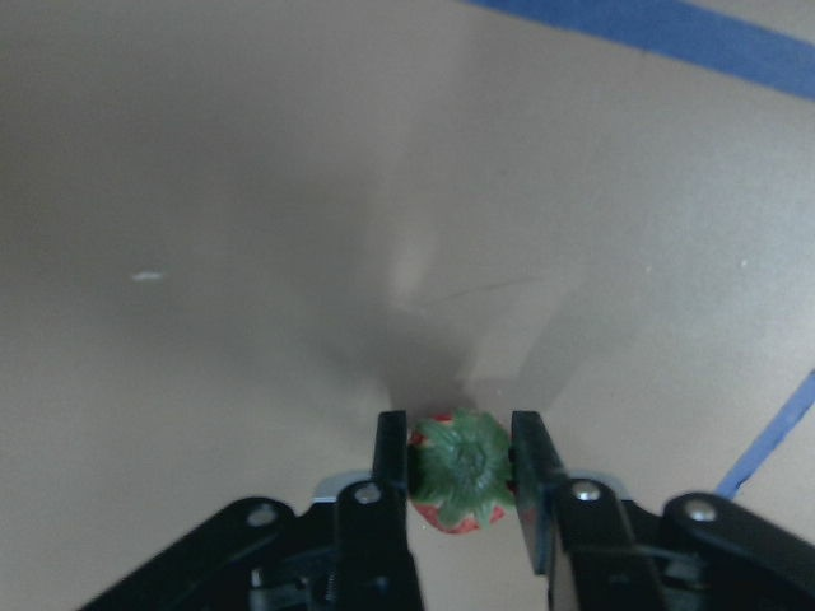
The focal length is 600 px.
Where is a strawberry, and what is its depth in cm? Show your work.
Pixel: (461, 467)
Edges: (457, 411), (463, 532)
Size in the image = √((463 − 457)² + (532 − 411)²) = 121 px
True size ≈ 3.0 cm
Distance = focal length × true size ÷ size in the image = 600 × 3.0 ÷ 121 = 14.9 cm
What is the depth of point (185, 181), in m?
0.119
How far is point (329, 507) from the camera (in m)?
0.110
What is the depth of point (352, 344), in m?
0.148
